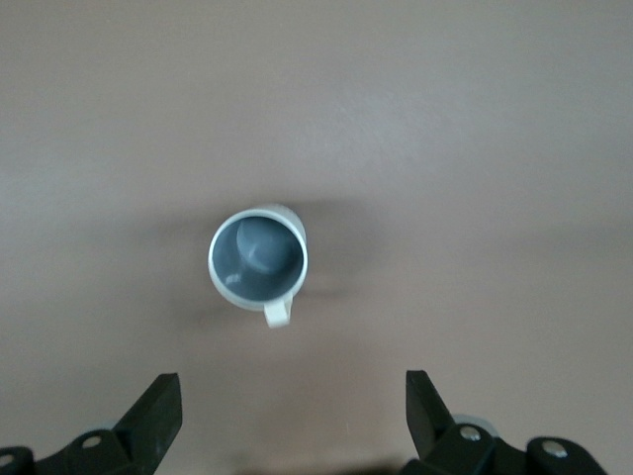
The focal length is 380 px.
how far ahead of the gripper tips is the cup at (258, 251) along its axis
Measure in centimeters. 24.3 cm.
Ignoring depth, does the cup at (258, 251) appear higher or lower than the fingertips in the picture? Higher.
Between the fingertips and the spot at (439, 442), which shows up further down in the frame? The spot at (439, 442).
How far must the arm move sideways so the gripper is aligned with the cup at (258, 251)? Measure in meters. Left: 0.050 m.
